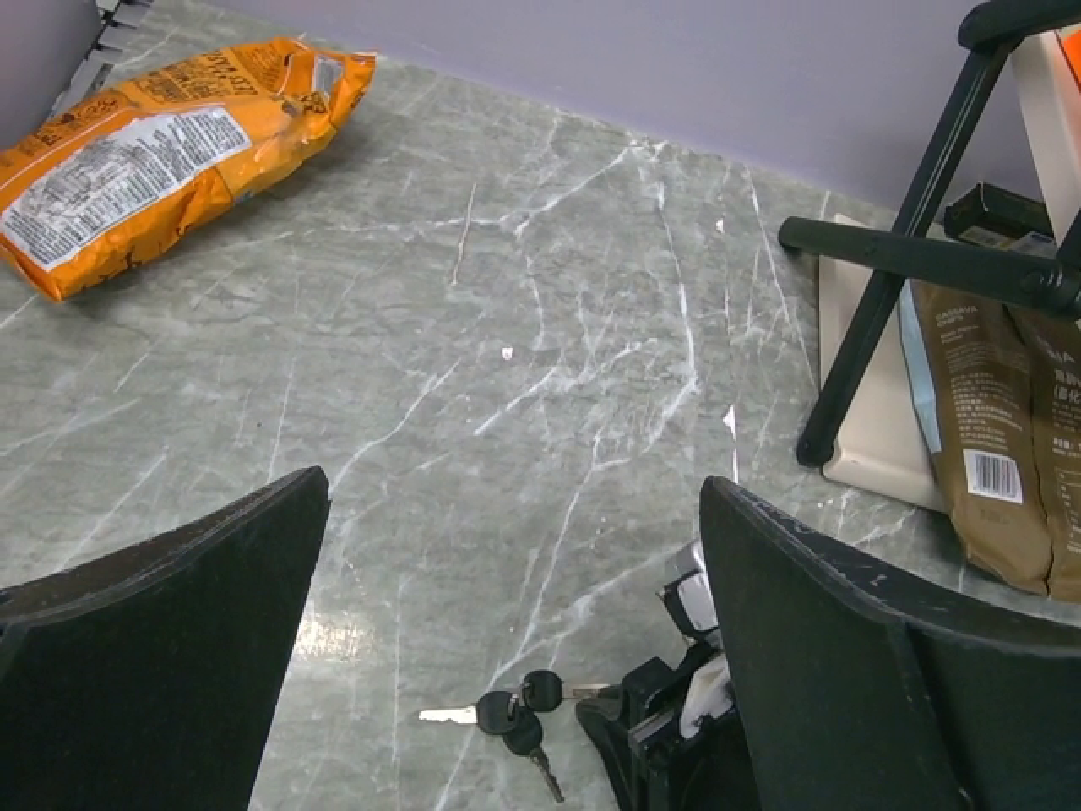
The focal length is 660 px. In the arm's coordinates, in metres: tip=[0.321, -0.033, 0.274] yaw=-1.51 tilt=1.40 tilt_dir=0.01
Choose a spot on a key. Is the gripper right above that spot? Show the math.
Key: pixel (524, 739)
Where the gripper would land: (397, 657)
Gap right in the image ≈ 0.073 m
Gap up in the image ≈ -0.039 m
Image right, in the arm's axes = (cos(yaw), sin(yaw)) = (cos(-1.51), sin(-1.51)) = (0.061, -0.998)
Image up, in the arm's axes = (-sin(yaw), cos(yaw)) = (0.998, 0.061)
Move = gap right · image right + gap up · image up = 0.073 · (0.061, -0.998) + (-0.039) · (0.998, 0.061) = (-0.034, -0.075) m
New position = tip + move = (0.321, -0.033) + (-0.034, -0.075) = (0.287, -0.108) m
Length of the move = √((-0.034)² + (-0.075)²) = 0.082 m
Lined up (within 0.02 m)? 0.082 ≥ 0.02, so no
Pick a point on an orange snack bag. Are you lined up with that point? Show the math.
Orange snack bag: pixel (159, 152)
Where the gripper would land: (397, 657)
Gap right in the image ≈ -0.181 m
Gap up in the image ≈ 0.269 m
Image right, in the arm's axes = (cos(yaw), sin(yaw)) = (cos(-1.51), sin(-1.51)) = (0.061, -0.998)
Image up, in the arm's axes = (-sin(yaw), cos(yaw)) = (0.998, 0.061)
Move = gap right · image right + gap up · image up = -0.181 · (0.061, -0.998) + 0.269 · (0.998, 0.061) = (0.257, 0.197) m
New position = tip + move = (0.321, -0.033) + (0.257, 0.197) = (0.578, 0.164) m
Length of the move = √(0.257² + 0.197²) = 0.324 m
Lined up (within 0.02 m)? 0.324 ≥ 0.02, so no
